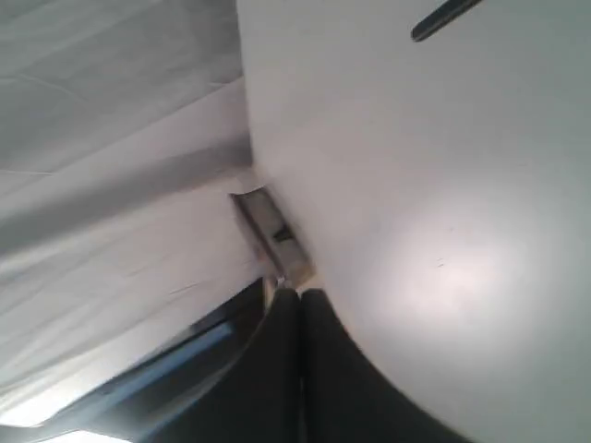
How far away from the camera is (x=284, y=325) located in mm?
95

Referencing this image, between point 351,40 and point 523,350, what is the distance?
27.6cm

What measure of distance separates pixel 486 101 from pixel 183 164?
734 millimetres

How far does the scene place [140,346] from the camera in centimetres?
166.1

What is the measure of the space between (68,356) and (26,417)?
0.42 meters

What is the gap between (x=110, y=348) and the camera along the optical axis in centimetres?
147.7

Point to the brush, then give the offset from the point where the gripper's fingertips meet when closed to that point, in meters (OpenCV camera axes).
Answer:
(445, 17), offset (0.069, -0.118, 0.094)

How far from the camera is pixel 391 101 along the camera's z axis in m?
0.35

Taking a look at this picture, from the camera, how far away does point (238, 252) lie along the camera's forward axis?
1.49 meters

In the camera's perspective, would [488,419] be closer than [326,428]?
No

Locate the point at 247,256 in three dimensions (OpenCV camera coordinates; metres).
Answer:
(-0.165, 0.190, 1.564)

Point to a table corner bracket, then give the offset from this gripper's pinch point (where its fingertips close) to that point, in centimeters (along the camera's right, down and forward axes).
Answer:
(269, 232), offset (-5.2, 3.0, 77.7)

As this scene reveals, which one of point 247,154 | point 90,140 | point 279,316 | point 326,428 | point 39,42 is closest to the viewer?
point 326,428

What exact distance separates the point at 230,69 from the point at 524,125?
1.979 feet

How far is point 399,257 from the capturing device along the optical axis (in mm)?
483

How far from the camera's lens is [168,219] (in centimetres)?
105.7

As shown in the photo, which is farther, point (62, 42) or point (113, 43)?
point (113, 43)

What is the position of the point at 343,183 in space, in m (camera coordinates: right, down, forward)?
(0.056, -0.021, 0.525)

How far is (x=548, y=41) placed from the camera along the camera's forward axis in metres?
0.21
